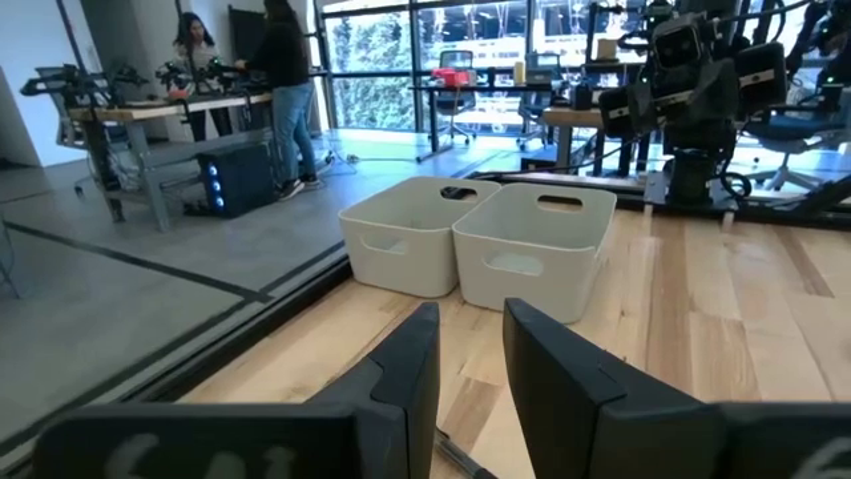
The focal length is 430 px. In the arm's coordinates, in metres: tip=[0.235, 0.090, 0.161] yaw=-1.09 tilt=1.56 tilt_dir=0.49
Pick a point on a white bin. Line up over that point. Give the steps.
White bin: at (527, 245)
Where the gripper would land: below the image
Error right in the image ≈ 0.073 m
Error up in the image ≈ 0.263 m
Image right, in the arm's axes = (cos(yaw), sin(yaw)) = (cos(-1.09), sin(-1.09)) = (0.462, -0.887)
Image up, in the arm's axes = (-sin(yaw), cos(yaw)) = (0.887, 0.462)
Move = error right · image right + error up · image up = 0.073 · (0.462, -0.887) + 0.263 · (0.887, 0.462) = (0.267, 0.057) m
New position = tip + move = (0.235, 0.090) + (0.267, 0.057) = (0.502, 0.147) m
Distance to move = √(0.267² + 0.057²) = 0.273 m
Already lined up (within 0.02 m)? 0.273 ≥ 0.02, so no
